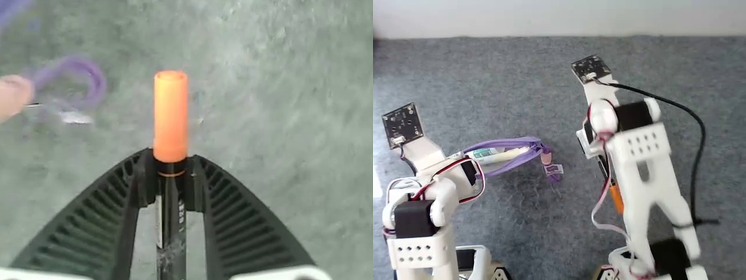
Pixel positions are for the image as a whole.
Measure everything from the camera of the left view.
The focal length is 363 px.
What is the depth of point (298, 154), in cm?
25.9
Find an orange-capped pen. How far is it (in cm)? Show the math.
Pixel: (170, 113)
Endpoints: (170, 163), (171, 70)
Size in pixels = √((171 - 170)² + (163 - 70)²) = 93 px
Real size ≈ 3.2 cm
Depth = focal length × real size / size in pixels = 363 × 3.2 / 93 = 12.5 cm
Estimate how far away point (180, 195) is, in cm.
13.1
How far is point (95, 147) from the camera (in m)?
0.253
